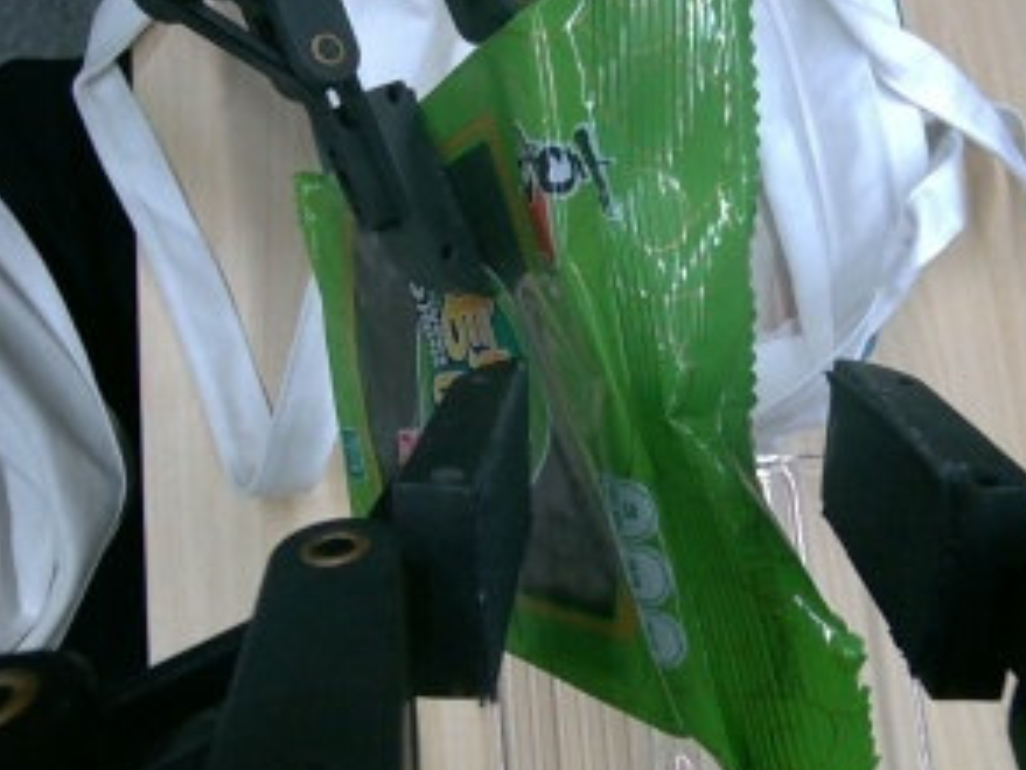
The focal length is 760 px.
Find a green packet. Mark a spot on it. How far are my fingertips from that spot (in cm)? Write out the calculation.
Where the fingertips would meet: pixel (674, 429), depth ≈ 11.2 cm
Green packet: pixel (593, 113), depth ≈ 9.8 cm
Forward = object depth - fingertip depth = 9.8 - 11.2 = -1.4 cm
Right of the fingertips ≈ -1.2 cm
Down from the fingertips ≈ -4.2 cm
Distance = sqrt(forward^2 + right^2 + down^2) = sqrt((-1.4)^2 + (-1.2)^2 + (-4.2)^2) = 4.6 cm
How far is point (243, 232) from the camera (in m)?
0.33
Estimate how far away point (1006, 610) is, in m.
0.07
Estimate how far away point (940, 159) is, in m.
0.32
